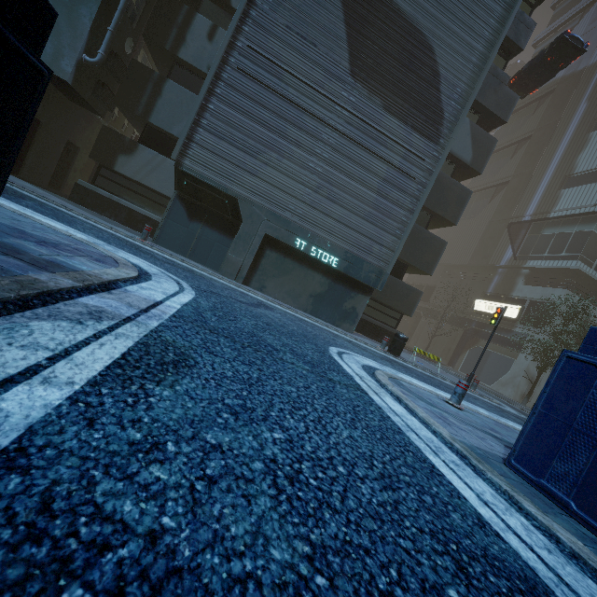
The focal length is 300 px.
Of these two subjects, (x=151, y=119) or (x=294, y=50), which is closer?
(x=294, y=50)

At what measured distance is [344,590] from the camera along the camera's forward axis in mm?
1090

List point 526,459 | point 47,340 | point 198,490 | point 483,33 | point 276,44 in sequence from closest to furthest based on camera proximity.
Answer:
point 198,490
point 47,340
point 526,459
point 276,44
point 483,33

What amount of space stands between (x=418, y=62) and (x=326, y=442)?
48.1 ft

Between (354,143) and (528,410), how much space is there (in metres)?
19.2

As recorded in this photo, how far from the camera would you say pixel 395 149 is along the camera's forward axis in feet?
39.1

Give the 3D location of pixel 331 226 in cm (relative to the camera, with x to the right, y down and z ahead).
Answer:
(131, -286, 1183)

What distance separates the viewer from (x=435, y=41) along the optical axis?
11.6 m

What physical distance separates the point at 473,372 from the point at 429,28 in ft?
46.3

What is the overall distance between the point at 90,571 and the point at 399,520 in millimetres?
1491

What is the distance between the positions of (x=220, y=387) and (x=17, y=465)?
1.29 m

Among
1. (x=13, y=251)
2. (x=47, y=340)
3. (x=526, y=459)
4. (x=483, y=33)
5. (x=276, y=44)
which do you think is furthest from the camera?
(x=483, y=33)

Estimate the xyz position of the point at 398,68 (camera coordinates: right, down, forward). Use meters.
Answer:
(3.87, -8.88, 11.52)

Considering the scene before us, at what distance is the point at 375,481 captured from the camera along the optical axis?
1932 mm

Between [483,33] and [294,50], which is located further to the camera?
[483,33]

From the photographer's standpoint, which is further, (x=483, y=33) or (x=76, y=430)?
(x=483, y=33)

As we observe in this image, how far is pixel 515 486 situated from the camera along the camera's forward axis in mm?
3156

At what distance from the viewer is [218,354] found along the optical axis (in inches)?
114

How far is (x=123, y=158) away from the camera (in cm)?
1282

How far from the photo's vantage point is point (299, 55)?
1081cm

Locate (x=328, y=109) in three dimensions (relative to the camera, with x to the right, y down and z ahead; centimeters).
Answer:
(114, -711, 1124)

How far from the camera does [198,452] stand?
143 cm

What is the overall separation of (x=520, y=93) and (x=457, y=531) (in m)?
28.6
